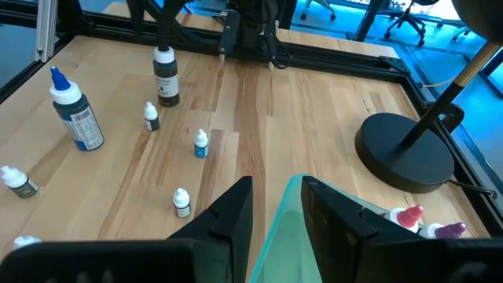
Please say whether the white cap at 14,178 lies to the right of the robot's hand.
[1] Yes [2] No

[2]

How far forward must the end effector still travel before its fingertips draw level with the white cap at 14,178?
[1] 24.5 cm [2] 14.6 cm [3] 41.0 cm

[2]

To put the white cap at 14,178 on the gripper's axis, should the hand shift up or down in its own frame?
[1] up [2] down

[2]

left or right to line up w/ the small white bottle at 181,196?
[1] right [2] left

[2]

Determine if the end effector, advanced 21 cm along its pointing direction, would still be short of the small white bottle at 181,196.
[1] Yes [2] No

[2]

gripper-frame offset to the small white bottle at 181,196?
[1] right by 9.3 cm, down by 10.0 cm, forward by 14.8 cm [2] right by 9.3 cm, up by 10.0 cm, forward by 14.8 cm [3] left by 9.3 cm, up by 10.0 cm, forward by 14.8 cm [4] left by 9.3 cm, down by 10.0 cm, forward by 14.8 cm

[4]

